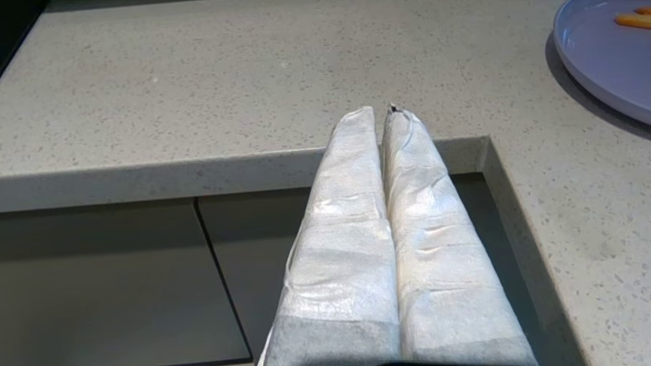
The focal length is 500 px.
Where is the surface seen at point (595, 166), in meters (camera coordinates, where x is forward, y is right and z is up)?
(0.330, 0.181, 0.012)

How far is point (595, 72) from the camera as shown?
1.282ft

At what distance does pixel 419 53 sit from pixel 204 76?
184 millimetres

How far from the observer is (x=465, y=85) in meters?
0.390

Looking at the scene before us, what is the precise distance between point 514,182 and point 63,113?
0.341 m

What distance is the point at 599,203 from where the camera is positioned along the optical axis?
31.0cm

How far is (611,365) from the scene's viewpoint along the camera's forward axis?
0.244m

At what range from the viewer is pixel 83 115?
0.385 m

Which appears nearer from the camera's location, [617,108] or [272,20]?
[617,108]

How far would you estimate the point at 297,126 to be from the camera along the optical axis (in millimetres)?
366

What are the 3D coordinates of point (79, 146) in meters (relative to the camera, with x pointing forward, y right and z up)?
(0.361, -0.180, 0.027)

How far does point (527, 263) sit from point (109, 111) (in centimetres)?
32.2

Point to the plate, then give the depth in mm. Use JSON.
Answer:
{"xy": [635, 82], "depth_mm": 383}

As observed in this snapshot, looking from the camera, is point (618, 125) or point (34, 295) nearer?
point (618, 125)

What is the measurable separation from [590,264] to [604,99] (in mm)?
139

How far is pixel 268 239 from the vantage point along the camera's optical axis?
0.453 metres

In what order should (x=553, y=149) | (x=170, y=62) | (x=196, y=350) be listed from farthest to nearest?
(x=196, y=350) → (x=170, y=62) → (x=553, y=149)

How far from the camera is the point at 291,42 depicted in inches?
17.32
